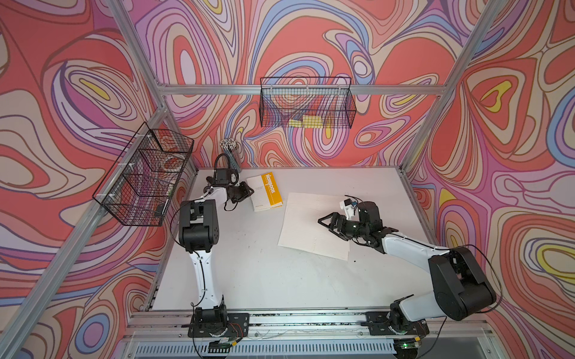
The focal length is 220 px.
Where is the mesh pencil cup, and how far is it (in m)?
(230, 145), 1.067 m
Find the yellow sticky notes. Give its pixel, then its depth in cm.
(306, 121), 83.7 cm
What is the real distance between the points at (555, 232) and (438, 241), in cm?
44.9
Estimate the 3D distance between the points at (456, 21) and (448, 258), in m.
0.810
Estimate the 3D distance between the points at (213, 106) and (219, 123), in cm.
8.6
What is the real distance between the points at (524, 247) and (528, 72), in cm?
49.2
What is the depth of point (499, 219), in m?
0.697
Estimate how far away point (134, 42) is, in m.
0.755
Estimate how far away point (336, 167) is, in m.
1.251
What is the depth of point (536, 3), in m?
0.597
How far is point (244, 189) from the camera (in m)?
0.959
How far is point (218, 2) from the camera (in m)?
0.715
